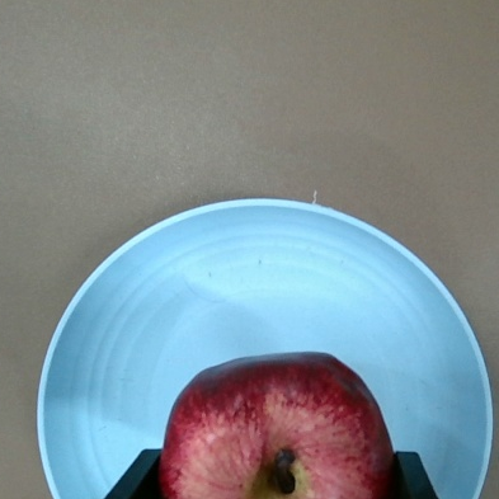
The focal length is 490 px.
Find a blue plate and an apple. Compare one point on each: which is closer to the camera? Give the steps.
Blue plate: pixel (234, 278), depth ≈ 22.6 cm
Apple: pixel (276, 461), depth ≈ 13.5 cm
Depths: 13.5 < 22.6
Answer: apple
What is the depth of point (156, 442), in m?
0.236
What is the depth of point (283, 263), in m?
0.224
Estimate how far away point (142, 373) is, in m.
0.231
